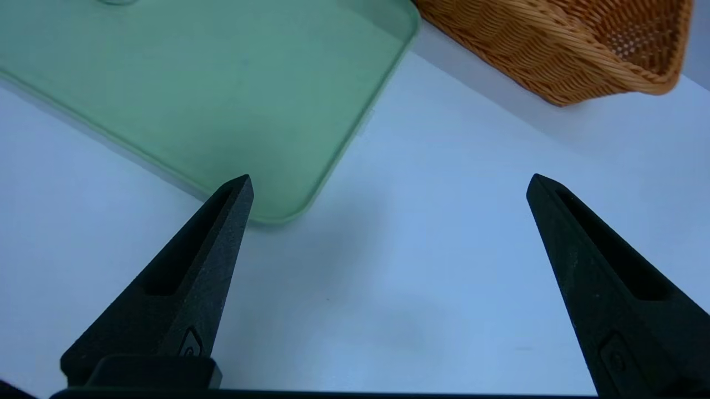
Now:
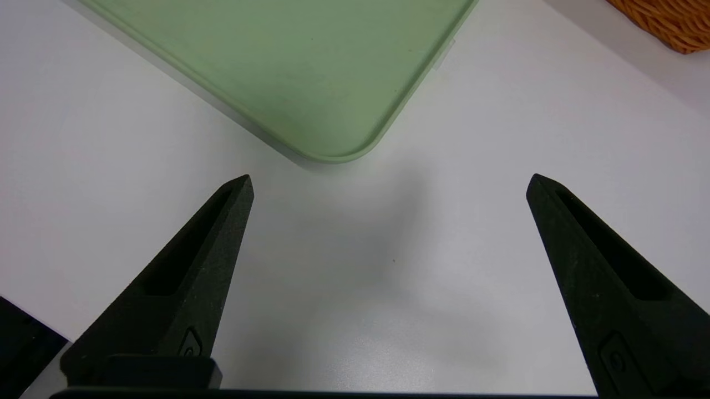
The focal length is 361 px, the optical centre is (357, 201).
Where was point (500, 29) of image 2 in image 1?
[411, 98]
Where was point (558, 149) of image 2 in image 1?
[465, 193]
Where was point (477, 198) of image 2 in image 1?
[401, 240]
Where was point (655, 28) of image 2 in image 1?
[535, 89]
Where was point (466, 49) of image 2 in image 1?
[384, 117]
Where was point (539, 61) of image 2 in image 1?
[446, 121]
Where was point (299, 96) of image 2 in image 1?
[245, 169]
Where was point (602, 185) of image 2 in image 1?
[504, 220]
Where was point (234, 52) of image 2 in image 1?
[187, 135]
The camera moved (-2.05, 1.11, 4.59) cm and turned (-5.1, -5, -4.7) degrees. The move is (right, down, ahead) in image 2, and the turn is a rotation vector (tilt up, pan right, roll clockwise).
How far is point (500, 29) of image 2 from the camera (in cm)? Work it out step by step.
Same point in image 1: (411, 98)
Lens distortion: small
Corrected for the turn = (411, 98) rotated by (5.1, 5, 4.7) degrees = (456, 66)
Parallax in x = 456 - 500 = -44 px
Pixels from centre = 456 - 357 = 99 px
Depth = (focal length × move right - pixels from centre × move ahead) / parallax = (361 × (-2.05) - 99 × 4.59) / (-44) = (-740.05 - 454.41) / (-44) = -1194.46 / (-44) = 27.1 cm
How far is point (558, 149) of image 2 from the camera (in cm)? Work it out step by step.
Same point in image 1: (465, 193)
Lens distortion: small
Corrected for the turn = (465, 193) rotated by (5.1, 5, 4.7) degrees = (503, 171)
Parallax in x = 503 - 558 = -55 px
Pixels from centre = 503 - 357 = 146 px
Depth = (focal length × move right - pixels from centre × move ahead) / parallax = (361 × (-2.05) - 146 × 4.59) / (-55) = (-740.05 - 670.14) / (-55) = -1410.19 / (-55) = 25.6 cm
